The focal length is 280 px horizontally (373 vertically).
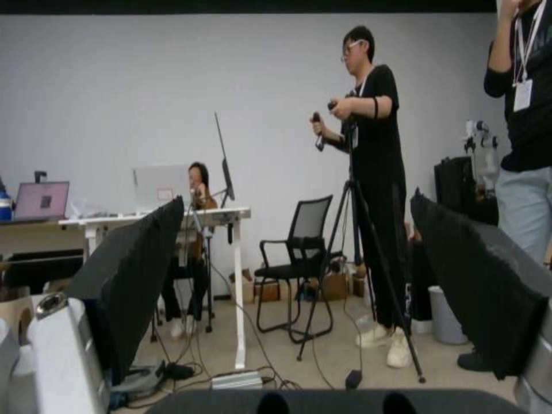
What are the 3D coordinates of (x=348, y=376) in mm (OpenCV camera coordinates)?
(372, 653, 1441)

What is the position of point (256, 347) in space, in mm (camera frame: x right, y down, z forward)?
(-147, 769, 2062)

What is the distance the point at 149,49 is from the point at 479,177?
15.715 ft

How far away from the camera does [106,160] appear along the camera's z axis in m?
3.67

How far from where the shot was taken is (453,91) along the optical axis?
172.65 inches

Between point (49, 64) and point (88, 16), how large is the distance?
692mm

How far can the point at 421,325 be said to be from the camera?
2046 mm

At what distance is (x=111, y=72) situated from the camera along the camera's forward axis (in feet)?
12.26

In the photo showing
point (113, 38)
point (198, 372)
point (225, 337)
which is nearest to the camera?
point (198, 372)

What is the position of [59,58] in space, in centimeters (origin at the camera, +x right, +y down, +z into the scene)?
(-285.8, -147.8, 365.8)

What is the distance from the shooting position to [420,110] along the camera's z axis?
428.9 cm

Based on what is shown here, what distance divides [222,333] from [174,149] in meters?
2.18

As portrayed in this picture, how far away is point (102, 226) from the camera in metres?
1.89

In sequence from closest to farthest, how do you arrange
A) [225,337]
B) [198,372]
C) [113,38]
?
[198,372] → [225,337] → [113,38]

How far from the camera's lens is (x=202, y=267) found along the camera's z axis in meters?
2.42

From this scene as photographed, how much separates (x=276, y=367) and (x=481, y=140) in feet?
12.57

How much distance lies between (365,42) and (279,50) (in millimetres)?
2450

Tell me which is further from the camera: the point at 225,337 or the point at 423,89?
the point at 423,89

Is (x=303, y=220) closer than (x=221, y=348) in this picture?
No

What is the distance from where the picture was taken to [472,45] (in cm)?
449.4

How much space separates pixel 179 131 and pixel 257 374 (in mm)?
3011

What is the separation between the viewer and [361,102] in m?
1.66

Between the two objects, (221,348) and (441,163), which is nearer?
(221,348)
